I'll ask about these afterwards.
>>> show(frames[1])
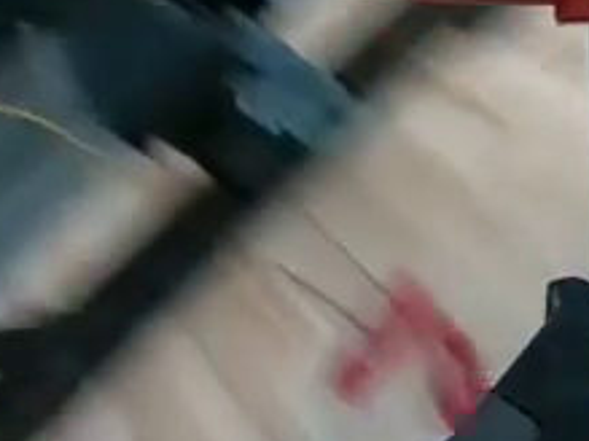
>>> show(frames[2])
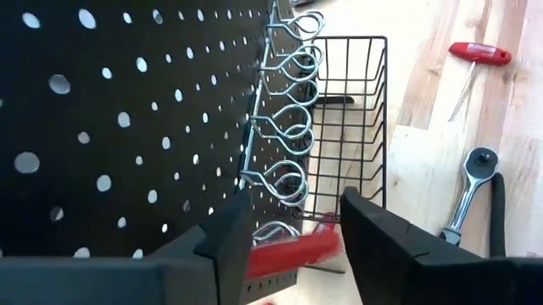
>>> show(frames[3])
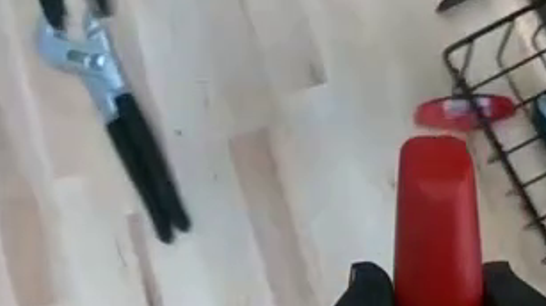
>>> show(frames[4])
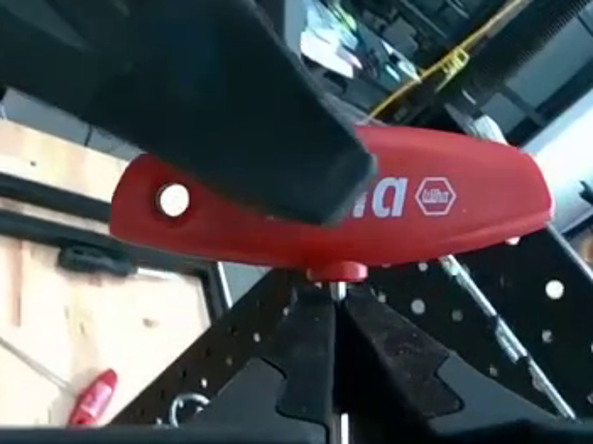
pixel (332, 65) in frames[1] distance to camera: 0.682 m
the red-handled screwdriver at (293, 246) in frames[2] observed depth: 0.136 m
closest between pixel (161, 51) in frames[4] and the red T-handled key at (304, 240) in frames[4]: pixel (161, 51) in frames[4]
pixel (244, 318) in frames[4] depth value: 0.310 m
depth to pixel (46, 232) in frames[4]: 0.595 m
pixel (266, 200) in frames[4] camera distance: 0.077 m
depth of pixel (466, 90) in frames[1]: 0.594 m
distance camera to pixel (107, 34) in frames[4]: 0.073 m
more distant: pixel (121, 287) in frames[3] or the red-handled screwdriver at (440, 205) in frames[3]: pixel (121, 287) in frames[3]
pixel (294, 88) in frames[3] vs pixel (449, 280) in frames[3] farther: pixel (294, 88) in frames[3]
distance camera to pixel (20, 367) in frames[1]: 0.672 m
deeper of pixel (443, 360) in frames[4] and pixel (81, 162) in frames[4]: pixel (81, 162) in frames[4]
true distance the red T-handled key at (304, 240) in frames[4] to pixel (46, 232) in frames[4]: 0.571 m
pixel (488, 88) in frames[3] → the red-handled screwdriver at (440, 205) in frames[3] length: 0.374 m
